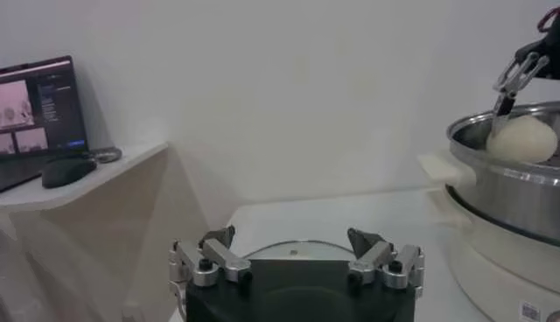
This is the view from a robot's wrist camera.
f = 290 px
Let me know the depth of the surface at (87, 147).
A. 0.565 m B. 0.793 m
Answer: B.
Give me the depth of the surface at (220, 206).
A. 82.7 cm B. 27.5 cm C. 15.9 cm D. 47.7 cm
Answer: A.
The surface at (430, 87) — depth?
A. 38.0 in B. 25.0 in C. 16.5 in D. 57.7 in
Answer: B.
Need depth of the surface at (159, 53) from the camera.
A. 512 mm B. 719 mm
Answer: B.
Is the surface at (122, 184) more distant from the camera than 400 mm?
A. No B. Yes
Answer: B.
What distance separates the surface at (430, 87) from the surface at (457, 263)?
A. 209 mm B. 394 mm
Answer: B.
